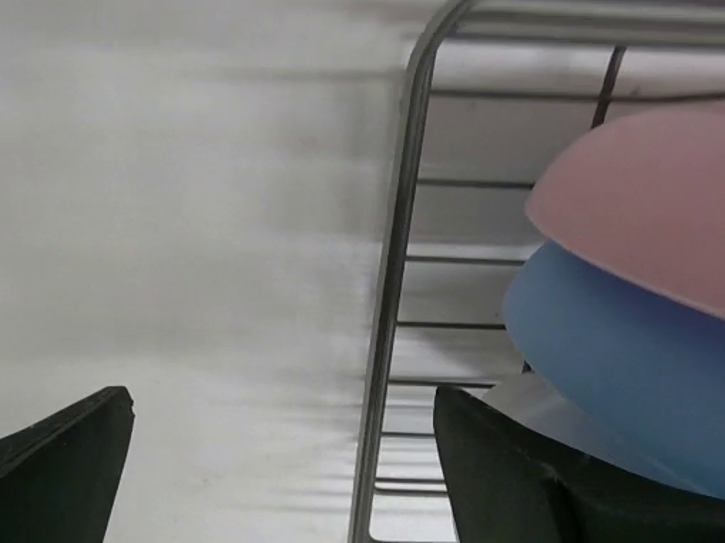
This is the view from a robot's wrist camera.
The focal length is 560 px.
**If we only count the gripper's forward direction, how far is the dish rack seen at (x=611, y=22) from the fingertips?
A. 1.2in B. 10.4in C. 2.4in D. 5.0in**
D.

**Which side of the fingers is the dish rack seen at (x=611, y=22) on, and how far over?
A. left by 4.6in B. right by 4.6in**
B.

